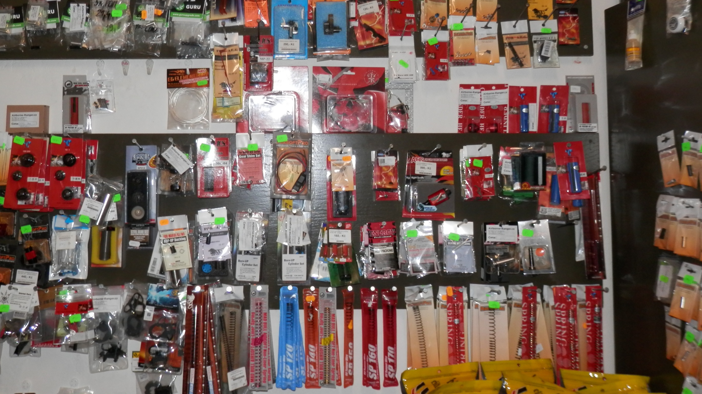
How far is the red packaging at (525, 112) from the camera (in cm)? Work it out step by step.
Opposite edges: (523, 86), (522, 132)
Actual size ≈ 10.8 cm
Size in pixels = √((523 − 522)² + (132 − 86)²) = 46 px
Focal length ≈ 590 px
Depth = focal length × actual size ÷ size in pixels = 590 × 10.8 ÷ 46 = 138.5 cm
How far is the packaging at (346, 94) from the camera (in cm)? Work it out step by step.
Opposite edges: (312, 98), (387, 98)
Actual size ≈ 17.5 cm
Size in pixels = 387 − 312 = 75 px
Depth = focal length × actual size ÷ size in pixels = 590 × 17.5 ÷ 75 = 137.7 cm
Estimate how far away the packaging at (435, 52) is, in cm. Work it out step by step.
Opposite edges: (435, 30), (435, 80)
Actual size ≈ 11.5 cm
Size in pixels = 80 − 30 = 50 px
Depth = focal length × actual size ÷ size in pixels = 590 × 11.5 ÷ 50 = 135.7 cm
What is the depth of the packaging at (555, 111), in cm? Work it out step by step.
Opposite edges: (554, 85), (552, 132)
Actual size ≈ 11.1 cm
Size in pixels = √((554 − 552)² + (132 − 85)²) = 47 px
Depth = focal length × actual size ÷ size in pixels = 590 × 11.1 ÷ 47 = 139.3 cm
